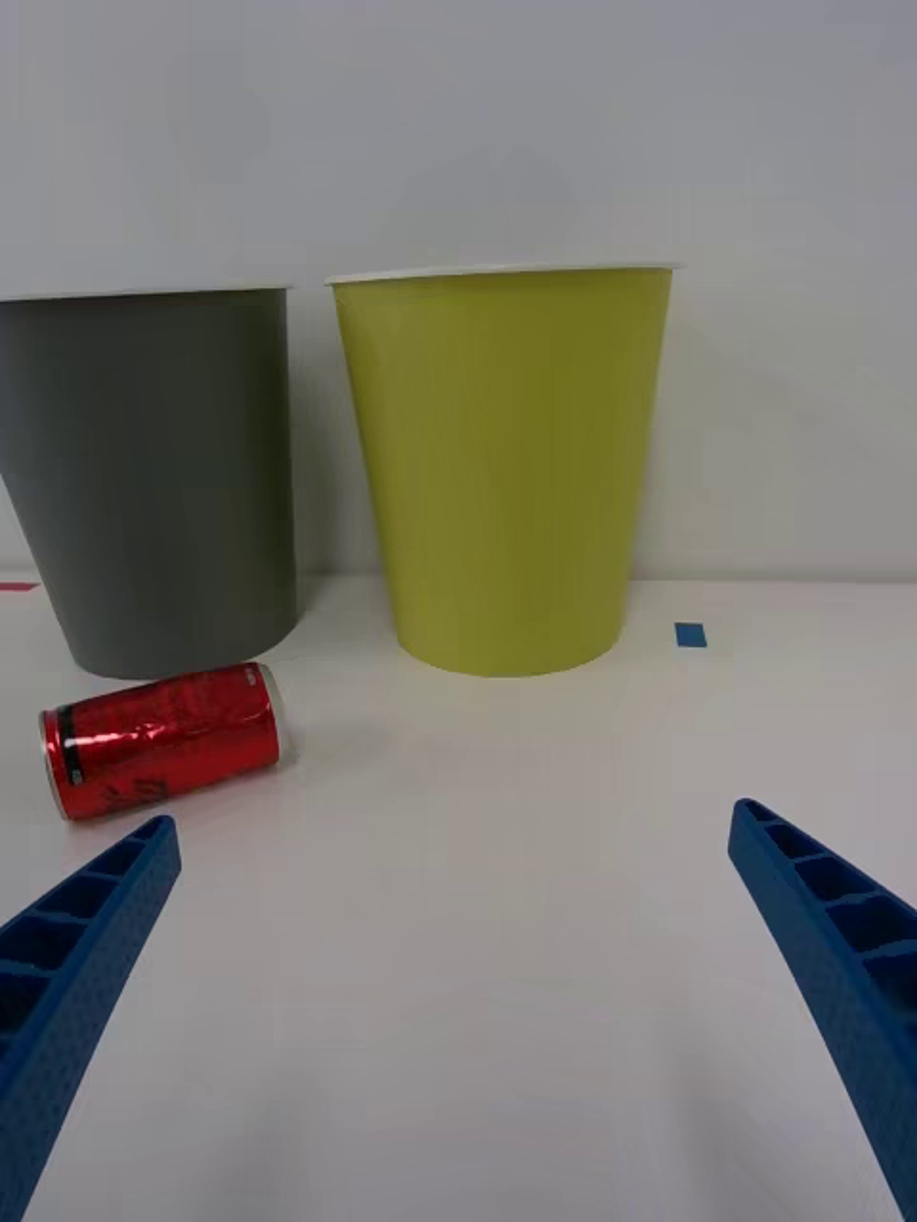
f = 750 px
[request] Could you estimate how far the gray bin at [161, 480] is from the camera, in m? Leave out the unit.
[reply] 0.424
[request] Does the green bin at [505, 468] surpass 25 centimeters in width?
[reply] no
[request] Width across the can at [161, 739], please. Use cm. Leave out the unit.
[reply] 5.4
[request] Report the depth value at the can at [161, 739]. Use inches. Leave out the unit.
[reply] 13.4
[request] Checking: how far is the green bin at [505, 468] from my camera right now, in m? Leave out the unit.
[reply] 0.402
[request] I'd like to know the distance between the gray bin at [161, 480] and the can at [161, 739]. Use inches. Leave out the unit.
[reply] 6.3
